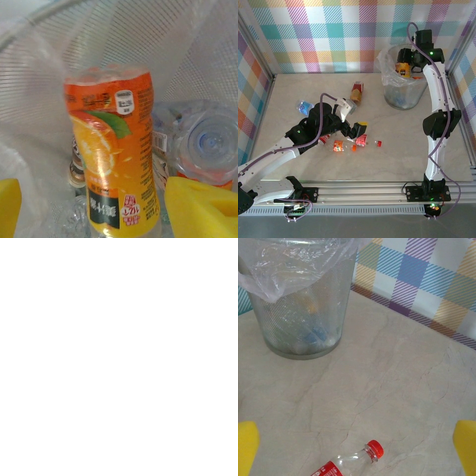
Operator: Is the robot's tool lined up with the orange juice bottle @ 113,151, allowing 1 centimetre of error? Reply YES or NO.
Robot: NO
Operator: Along the line the hand is pointing, how far ahead of the fingertips does the orange juice bottle @ 113,151 lie in centimeters?
Robot: About 4.5 centimetres along the axis.
